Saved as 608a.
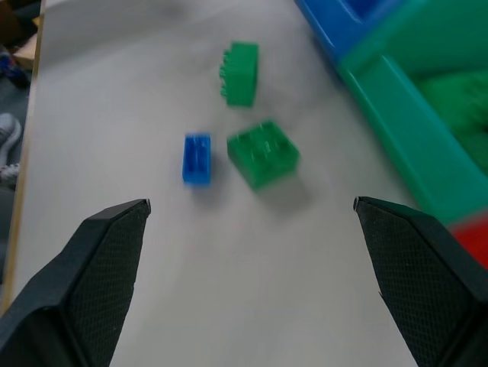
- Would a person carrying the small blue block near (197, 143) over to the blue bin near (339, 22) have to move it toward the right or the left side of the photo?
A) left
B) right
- B
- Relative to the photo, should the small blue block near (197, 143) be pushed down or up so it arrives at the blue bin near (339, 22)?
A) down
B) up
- B
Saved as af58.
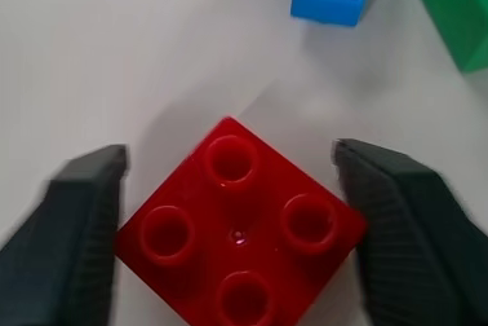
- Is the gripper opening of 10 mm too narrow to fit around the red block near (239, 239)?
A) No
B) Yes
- B
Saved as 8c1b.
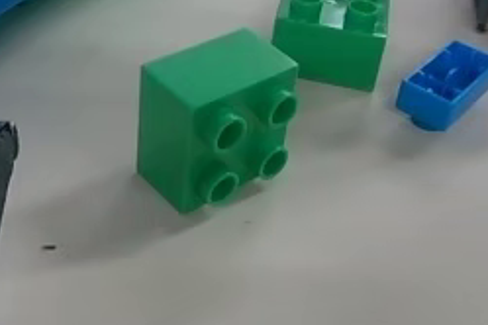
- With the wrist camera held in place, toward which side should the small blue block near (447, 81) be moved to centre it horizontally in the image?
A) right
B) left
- B
